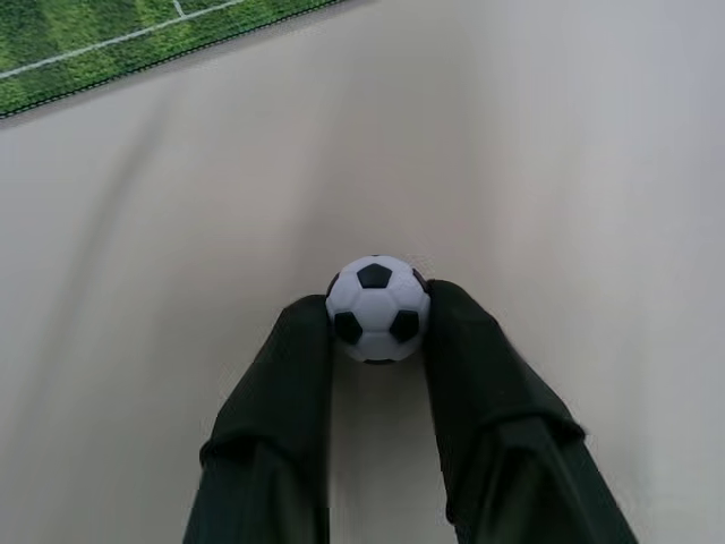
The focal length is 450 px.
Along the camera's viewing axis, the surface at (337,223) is 11.4 centimeters out.
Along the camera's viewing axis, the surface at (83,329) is 10.9 centimeters out.
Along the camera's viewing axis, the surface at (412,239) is 11.0 centimeters out.
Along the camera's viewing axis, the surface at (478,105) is 12.5 centimeters out.
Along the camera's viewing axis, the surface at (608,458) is 8.9 centimeters out.
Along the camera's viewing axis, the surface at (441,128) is 12.2 centimeters out.
